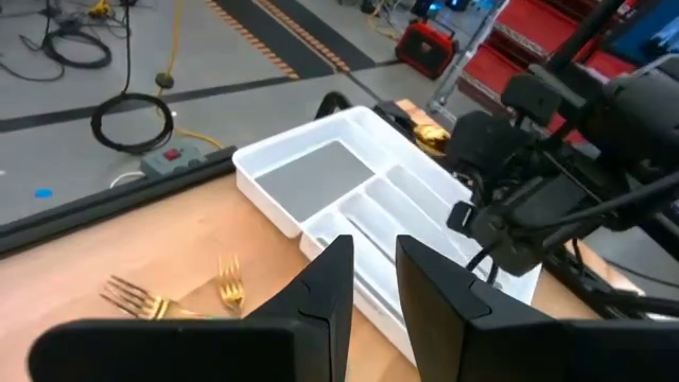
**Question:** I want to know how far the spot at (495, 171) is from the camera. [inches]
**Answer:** 12.5 inches

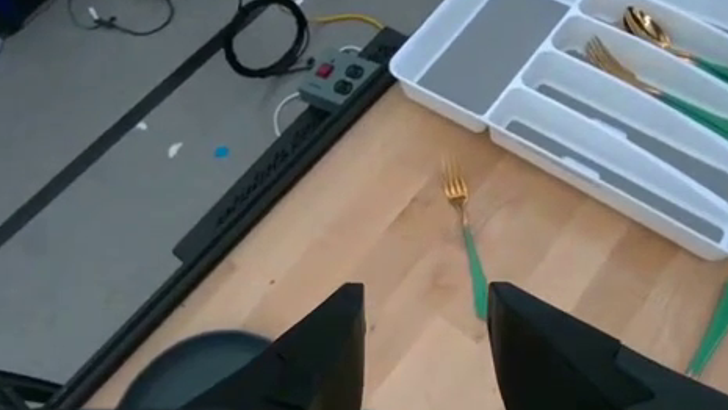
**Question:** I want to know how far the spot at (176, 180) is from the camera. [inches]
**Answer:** 64.2 inches

